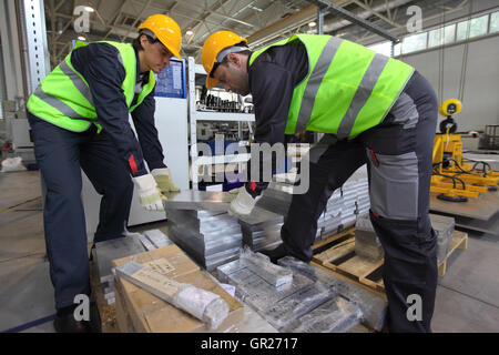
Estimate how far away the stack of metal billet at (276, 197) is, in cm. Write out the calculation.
Endpoints: (263, 192), (290, 202)
Real span ≈ 23.7 cm
Span in pixels = sqrt((290 - 263)^2 + (202 - 192)^2) = 29 px
Focal length ≈ 270 px
Depth = focal length * real span / span in pixels = 270 * 23.7 / 29 = 220.7 cm
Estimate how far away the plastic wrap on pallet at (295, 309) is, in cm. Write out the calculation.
Endpoints: (269, 322), (325, 286)
Real span ≈ 31.5 cm
Span in pixels = sqrt((325 - 269)^2 + (322 - 286)^2) = 67 px
Depth = focal length * real span / span in pixels = 270 * 31.5 / 67 = 126.9 cm
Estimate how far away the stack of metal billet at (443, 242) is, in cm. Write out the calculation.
Endpoints: (431, 214), (439, 264)
Real span ≈ 35.9 cm
Span in pixels = sqrt((439 - 431)^2 + (264 - 214)^2) = 51 px
Depth = focal length * real span / span in pixels = 270 * 35.9 / 51 = 190.1 cm
